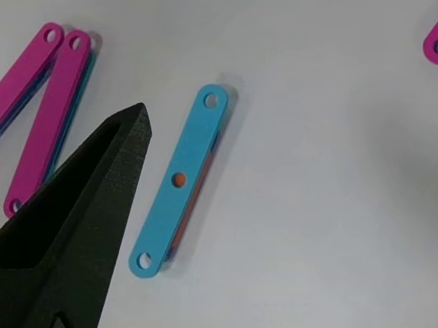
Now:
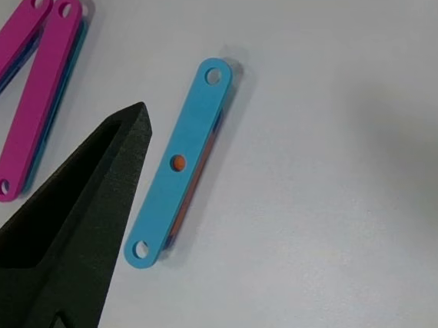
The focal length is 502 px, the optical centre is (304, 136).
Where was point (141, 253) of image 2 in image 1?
[144, 264]
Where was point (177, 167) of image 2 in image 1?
[178, 183]
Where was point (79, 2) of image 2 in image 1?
[88, 36]
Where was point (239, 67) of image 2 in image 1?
[234, 92]
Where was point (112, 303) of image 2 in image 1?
[116, 313]
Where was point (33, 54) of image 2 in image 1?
[45, 84]
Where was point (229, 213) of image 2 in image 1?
[226, 225]
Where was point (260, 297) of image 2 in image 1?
[255, 303]
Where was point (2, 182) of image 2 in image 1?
[14, 202]
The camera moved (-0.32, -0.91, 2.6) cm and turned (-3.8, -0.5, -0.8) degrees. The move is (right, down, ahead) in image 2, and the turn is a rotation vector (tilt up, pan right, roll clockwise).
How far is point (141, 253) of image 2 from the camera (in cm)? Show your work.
Match in image 1: (144, 264)
Lens distortion: small
Without the rotation = (144, 264) rotated by (3.8, 0.5, 0.8) degrees = (150, 227)
Shift in y = 227 - 253 = -26 px
Pixels from centre = 227 - 136 = 91 px
Depth = (focal length × move down - pixels from centre × move ahead) / shift = (502 × (-0.91) - 91 × 2.6) / (-26) = (-456.82 - 236.6) / (-26) = -693.42 / (-26) = 26.7 cm
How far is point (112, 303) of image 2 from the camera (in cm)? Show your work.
Match in image 1: (116, 313)
Lens distortion: small
Without the rotation = (116, 313) rotated by (3.8, 0.5, 0.8) degrees = (123, 273)
Shift in y = 273 - 303 = -30 px
Pixels from centre = 273 - 136 = 137 px
Depth = (focal length × move down - pixels from centre × move ahead) / shift = (502 × (-0.91) - 137 × 2.6) / (-30) = (-456.82 - 356.2) / (-30) = -813.02 / (-30) = 27.1 cm
